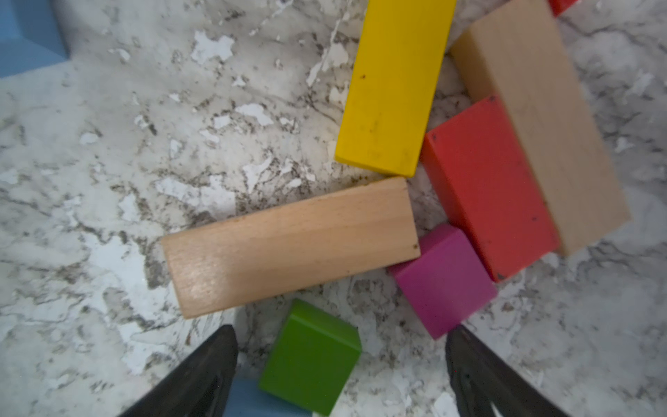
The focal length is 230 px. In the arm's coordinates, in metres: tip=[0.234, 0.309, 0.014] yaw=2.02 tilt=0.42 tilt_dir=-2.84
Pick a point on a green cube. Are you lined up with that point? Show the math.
Green cube: at (316, 352)
Where the gripper would land: (336, 340)
Gap right in the picture ≈ -0.008 m
Gap up in the picture ≈ -0.001 m
Picture right, in the arm's axes = (cos(yaw), sin(yaw)) = (cos(2.02), sin(2.02)) = (-0.434, 0.901)
Picture up, in the arm's axes = (-sin(yaw), cos(yaw)) = (-0.901, -0.434)
Move = gap right × picture right + gap up × picture up = -0.008 × (-0.434, 0.901) + (-0.001) × (-0.901, -0.434) = (0.004, -0.007) m
Target = tip + move = (0.234, 0.309) + (0.004, -0.007) = (0.238, 0.302) m
Length of the move = √(0.004² + (-0.007)²) = 0.008 m
Lined up (within 0.02 m)? 0.008 < 0.02, so yes
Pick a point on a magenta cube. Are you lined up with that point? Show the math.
Magenta cube: at (445, 284)
Where the gripper would land: (336, 340)
Gap right in the picture ≈ 0.040 m
Gap up in the picture ≈ 0.024 m
Picture right, in the arm's axes = (cos(yaw), sin(yaw)) = (cos(2.02), sin(2.02)) = (-0.434, 0.901)
Picture up, in the arm's axes = (-sin(yaw), cos(yaw)) = (-0.901, -0.434)
Move = gap right × picture right + gap up × picture up = 0.040 × (-0.434, 0.901) + 0.024 × (-0.901, -0.434) = (-0.039, 0.026) m
Target = tip + move = (0.234, 0.309) + (-0.039, 0.026) = (0.195, 0.335) m
Length of the move = √((-0.039)² + 0.026²) = 0.047 m
Lined up (within 0.02 m)? 0.047 ≥ 0.02, so no
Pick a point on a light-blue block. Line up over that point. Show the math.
Light-blue block: at (248, 401)
Where the gripper would land: (336, 340)
Gap right in the picture ≈ -0.034 m
Gap up in the picture ≈ -0.018 m
Picture right, in the arm's axes = (cos(yaw), sin(yaw)) = (cos(2.02), sin(2.02)) = (-0.434, 0.901)
Picture up, in the arm's axes = (-sin(yaw), cos(yaw)) = (-0.901, -0.434)
Move = gap right × picture right + gap up × picture up = -0.034 × (-0.434, 0.901) + (-0.018) × (-0.901, -0.434) = (0.031, -0.023) m
Target = tip + move = (0.234, 0.309) + (0.031, -0.023) = (0.265, 0.286) m
Length of the move = √(0.031² + (-0.023)²) = 0.039 m
Already lined up (within 0.02 m)? 0.039 ≥ 0.02, so no
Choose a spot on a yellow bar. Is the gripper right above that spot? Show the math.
Yellow bar: at (406, 29)
Where the gripper would land: (336, 340)
Gap right in the picture ≈ 0.022 m
Gap up in the picture ≈ 0.107 m
Picture right, in the arm's axes = (cos(yaw), sin(yaw)) = (cos(2.02), sin(2.02)) = (-0.434, 0.901)
Picture up, in the arm's axes = (-sin(yaw), cos(yaw)) = (-0.901, -0.434)
Move = gap right × picture right + gap up × picture up = 0.022 × (-0.434, 0.901) + 0.107 × (-0.901, -0.434) = (-0.106, -0.027) m
Target = tip + move = (0.234, 0.309) + (-0.106, -0.027) = (0.128, 0.282) m
Length of the move = √((-0.106)² + (-0.027)²) = 0.109 m
Lined up (within 0.02 m)? 0.109 ≥ 0.02, so no
